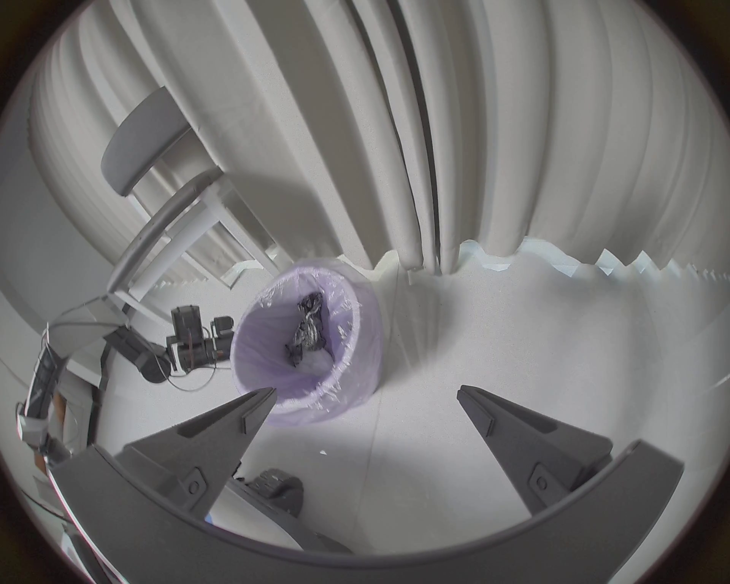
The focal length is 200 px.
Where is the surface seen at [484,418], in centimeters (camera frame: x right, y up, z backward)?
(5.1, -5.3, -6.6)

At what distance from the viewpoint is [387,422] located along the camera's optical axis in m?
0.361

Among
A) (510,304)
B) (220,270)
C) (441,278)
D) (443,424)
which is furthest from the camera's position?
(220,270)

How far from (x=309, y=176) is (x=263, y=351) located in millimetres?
395

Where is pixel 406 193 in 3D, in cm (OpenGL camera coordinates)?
(8.0, 19.0, -35.3)

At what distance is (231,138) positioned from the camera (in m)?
0.303

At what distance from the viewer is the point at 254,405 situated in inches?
2.79

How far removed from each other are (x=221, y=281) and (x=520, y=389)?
1.100m

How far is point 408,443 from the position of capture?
0.326 meters

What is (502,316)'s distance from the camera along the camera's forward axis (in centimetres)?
40.6

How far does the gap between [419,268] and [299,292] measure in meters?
0.346

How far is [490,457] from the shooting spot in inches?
10.29

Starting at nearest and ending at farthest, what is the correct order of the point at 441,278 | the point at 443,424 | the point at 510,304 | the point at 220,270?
the point at 443,424
the point at 510,304
the point at 441,278
the point at 220,270

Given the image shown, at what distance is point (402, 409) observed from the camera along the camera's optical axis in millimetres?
369

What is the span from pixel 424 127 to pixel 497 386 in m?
0.488

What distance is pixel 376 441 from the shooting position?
344 millimetres

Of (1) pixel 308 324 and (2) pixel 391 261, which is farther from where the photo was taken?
(2) pixel 391 261

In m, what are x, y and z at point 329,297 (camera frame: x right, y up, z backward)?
(-0.058, -0.009, -0.316)

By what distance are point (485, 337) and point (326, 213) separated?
50.3 cm

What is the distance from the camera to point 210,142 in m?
0.281

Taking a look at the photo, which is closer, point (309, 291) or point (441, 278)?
point (309, 291)

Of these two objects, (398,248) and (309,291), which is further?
(398,248)

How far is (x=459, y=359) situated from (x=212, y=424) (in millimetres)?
439
